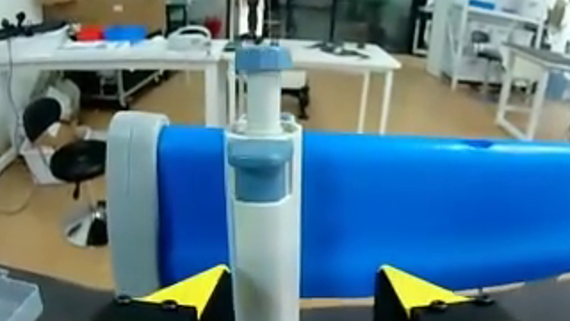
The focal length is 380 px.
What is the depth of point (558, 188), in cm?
14.8
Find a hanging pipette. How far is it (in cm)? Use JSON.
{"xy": [262, 273], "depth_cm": 11.2}
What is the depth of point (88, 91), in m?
2.735
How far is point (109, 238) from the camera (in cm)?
13.6
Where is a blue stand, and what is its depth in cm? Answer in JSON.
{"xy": [462, 207], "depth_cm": 14.7}
